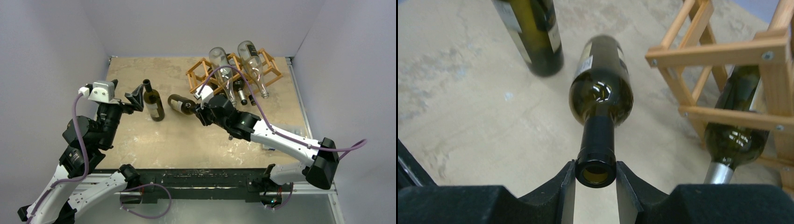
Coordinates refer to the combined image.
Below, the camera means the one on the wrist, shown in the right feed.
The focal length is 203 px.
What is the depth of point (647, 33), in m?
0.438
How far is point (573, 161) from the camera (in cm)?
14.0
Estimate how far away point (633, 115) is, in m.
0.378
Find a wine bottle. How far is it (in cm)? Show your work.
Pixel: (601, 89)
Edge pixels: (571, 111), (630, 111)
Apparent span = 630 − 571 = 59 px
Real span ≈ 5.8 cm
Distance = focal length × real span ÷ apparent span = 203 × 5.8 ÷ 59 = 20.0 cm
